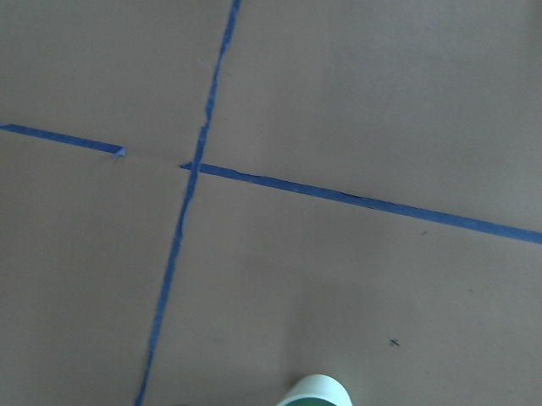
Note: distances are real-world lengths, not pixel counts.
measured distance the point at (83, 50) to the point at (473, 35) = 44 centimetres
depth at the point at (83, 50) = 48 centimetres
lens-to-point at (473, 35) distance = 38 centimetres
